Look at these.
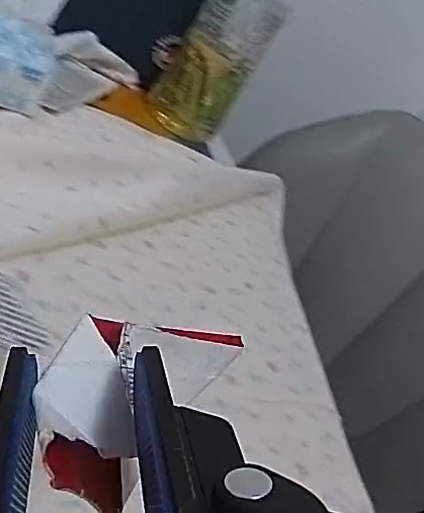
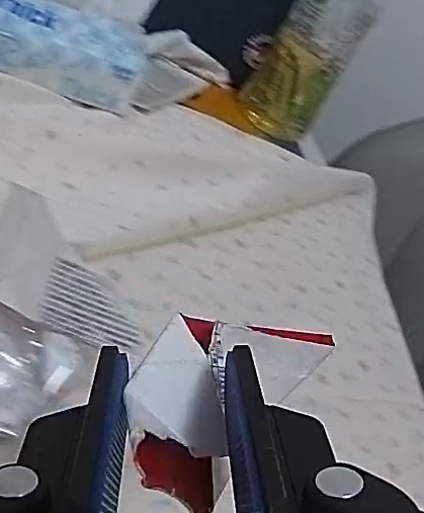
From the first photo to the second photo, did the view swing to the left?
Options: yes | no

yes

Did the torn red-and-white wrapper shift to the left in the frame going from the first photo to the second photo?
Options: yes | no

no

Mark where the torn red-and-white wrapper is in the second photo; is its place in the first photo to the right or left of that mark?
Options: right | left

left

